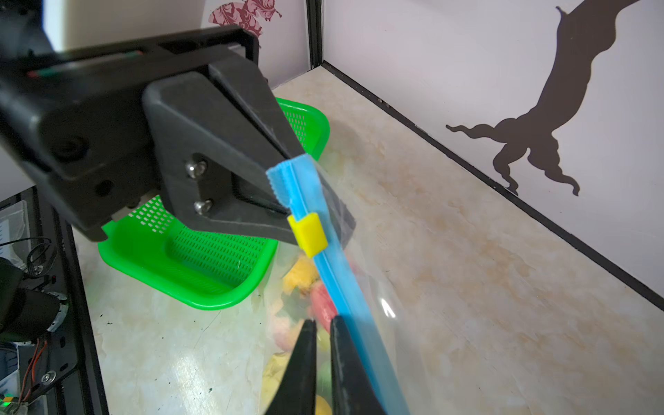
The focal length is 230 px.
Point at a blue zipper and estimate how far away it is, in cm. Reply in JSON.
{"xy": [336, 284], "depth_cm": 8.7}
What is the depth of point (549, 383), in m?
0.312
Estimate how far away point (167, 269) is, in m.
0.362
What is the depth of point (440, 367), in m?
0.324
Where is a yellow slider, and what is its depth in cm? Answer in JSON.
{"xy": [308, 236], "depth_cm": 8.1}
